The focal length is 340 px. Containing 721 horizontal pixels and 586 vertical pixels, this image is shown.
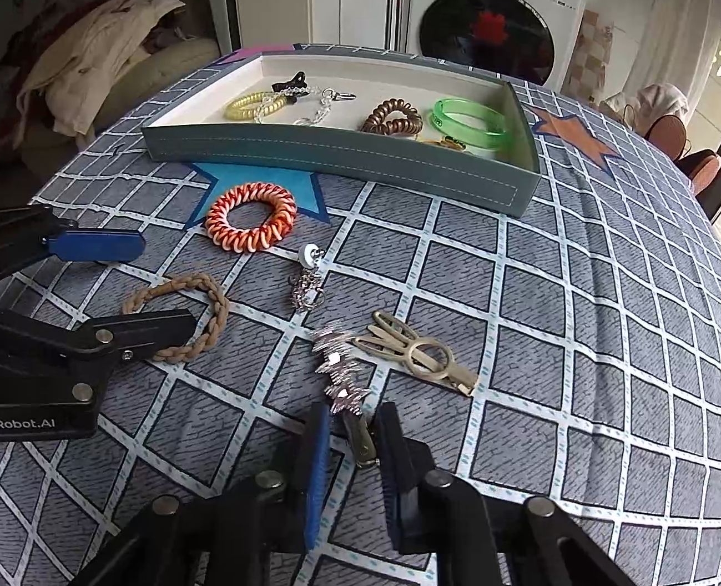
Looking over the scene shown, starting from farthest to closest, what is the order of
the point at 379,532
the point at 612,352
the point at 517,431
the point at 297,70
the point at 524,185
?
the point at 297,70, the point at 524,185, the point at 612,352, the point at 517,431, the point at 379,532

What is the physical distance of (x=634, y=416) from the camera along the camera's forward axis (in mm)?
124

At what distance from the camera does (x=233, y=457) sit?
11.2cm

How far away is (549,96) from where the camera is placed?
37.7cm

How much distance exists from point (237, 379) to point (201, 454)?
0.04m

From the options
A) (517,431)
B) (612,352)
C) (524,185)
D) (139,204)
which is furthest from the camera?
(139,204)

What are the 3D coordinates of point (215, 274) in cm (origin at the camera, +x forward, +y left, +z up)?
(16.5, 7.4, 1.1)

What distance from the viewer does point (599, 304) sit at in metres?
0.16

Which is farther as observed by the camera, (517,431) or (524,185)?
(524,185)

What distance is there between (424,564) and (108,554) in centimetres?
10.1

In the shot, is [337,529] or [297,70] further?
[297,70]

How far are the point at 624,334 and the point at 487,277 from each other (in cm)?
9.1

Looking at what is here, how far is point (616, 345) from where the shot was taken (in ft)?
0.48

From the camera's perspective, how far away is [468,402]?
13.0cm

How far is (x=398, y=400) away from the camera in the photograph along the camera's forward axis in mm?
129

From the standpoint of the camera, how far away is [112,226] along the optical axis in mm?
188

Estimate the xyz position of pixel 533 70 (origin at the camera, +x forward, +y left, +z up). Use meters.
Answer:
(0.934, -0.629, 0.829)

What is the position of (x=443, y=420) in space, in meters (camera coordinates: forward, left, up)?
(0.125, -0.033, -0.050)

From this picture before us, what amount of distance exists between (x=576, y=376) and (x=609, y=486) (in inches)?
2.20

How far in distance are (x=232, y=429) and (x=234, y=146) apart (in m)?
0.18

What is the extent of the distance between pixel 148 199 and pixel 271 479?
21.8 centimetres

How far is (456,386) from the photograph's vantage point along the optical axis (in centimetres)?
13.3
